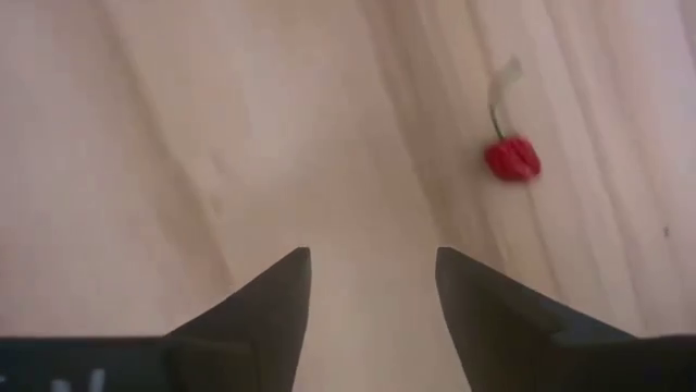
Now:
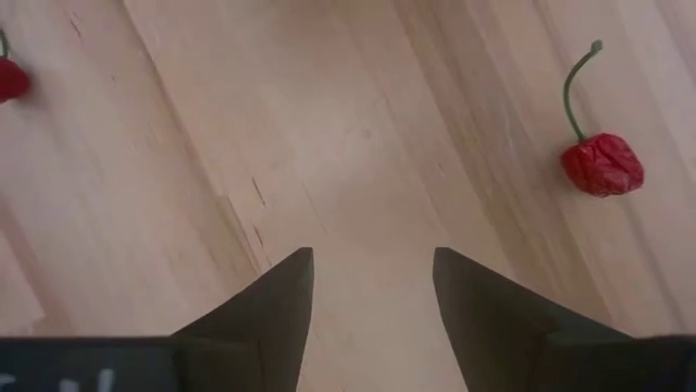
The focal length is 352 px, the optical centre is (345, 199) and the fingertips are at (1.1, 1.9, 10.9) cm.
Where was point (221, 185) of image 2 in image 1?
[185, 165]
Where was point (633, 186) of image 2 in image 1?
[532, 175]
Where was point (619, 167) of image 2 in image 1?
[525, 162]
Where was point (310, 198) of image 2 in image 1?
[272, 179]
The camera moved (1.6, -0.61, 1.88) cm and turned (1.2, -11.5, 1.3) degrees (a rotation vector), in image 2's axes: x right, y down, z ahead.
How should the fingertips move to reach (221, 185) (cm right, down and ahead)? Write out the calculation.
Same point in image 1: (185, 165)
Lens distortion: small
Without the rotation = (185, 165) rotated by (-1.2, 11.5, -1.3) degrees = (264, 177)
Parallax in x = 264 − 221 = 43 px
Pixels from centre = 264 − 345 = -81 px
Depth = (focal length × move right − pixels from centre × move ahead) ÷ parallax = (352 × 1.6 − (-81) × 1.88) ÷ 43 = (563.2 − (-152.28)) ÷ 43 = 715.48 ÷ 43 = 16.6 cm
Right of the camera = (x − centre x) × depth ÷ focal length = (221 − 345) × 16.6 ÷ 352 = -5.8 cm
Down from the camera = (y − centre y) × depth ÷ focal length = (185 − 199) × 16.6 ÷ 352 = -0.7 cm
Offset = (right, down, depth) − fingertips = (-5.8, -0.7, 16.6) − (1.1, 1.9, 10.9) = (-6.9, -2.6, 5.7) cm
Between the fingers? no
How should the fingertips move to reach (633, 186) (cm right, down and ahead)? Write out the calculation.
Same point in image 1: (532, 175)
Lens distortion: small, but there's too little parallax to triangulate reliably
Depth by eye ≈ 12.5 cm
Right of the camera ≈ 10.4 cm
Down from the camera ≈ -0.4 cm
Offset = (right, down, depth) − fingertips = (10.4, -0.4, 12.5) − (1.1, 1.9, 10.9) = (9.3, -2.3, 1.6) cm
Between the fingers? no
